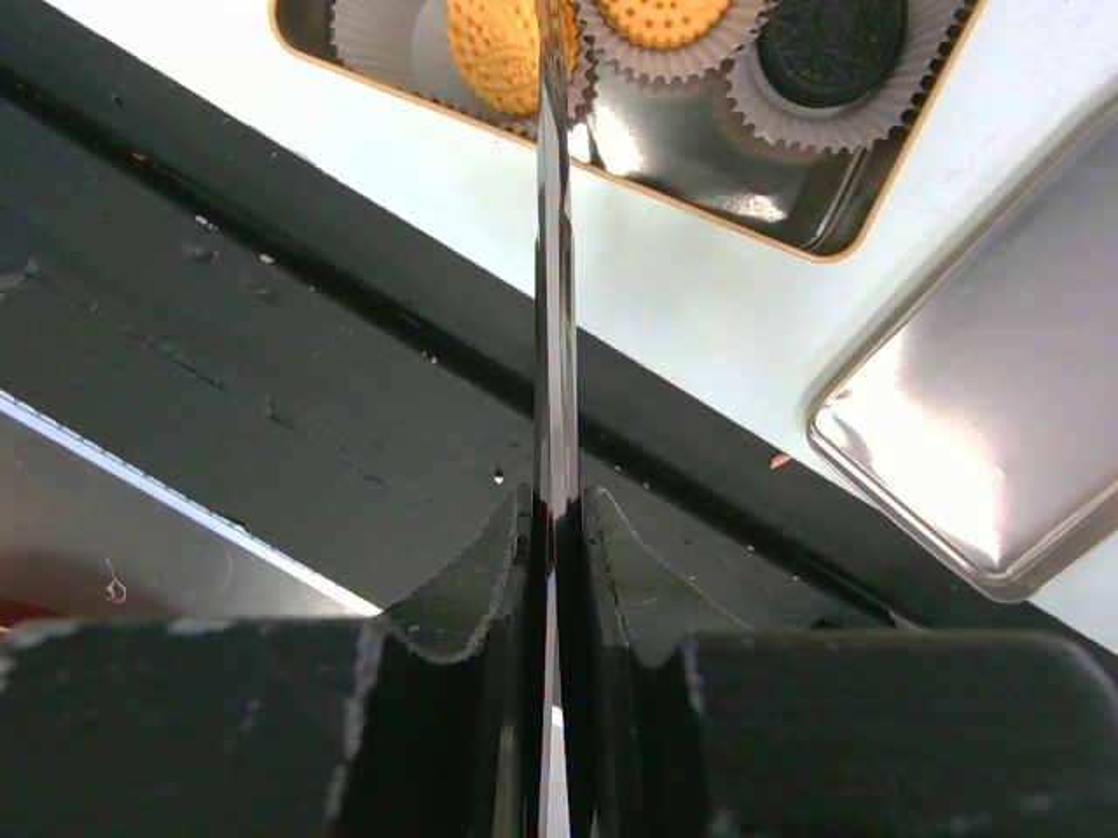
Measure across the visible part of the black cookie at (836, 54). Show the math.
Actual size ≈ 4.4 cm
Edges: (759, 54), (902, 54)
Size in the image = 902 − 759 = 143 px
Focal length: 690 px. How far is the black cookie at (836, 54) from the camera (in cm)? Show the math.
Distance = focal length × actual size / size in the image = 690 × 4.4 / 143 = 21.2 cm
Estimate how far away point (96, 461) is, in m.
0.311
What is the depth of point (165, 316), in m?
0.285
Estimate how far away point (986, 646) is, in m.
0.033
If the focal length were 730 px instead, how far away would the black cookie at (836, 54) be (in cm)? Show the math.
Distance = focal length × actual size / size in the image = 730 × 4.4 / 143 = 22.5 cm
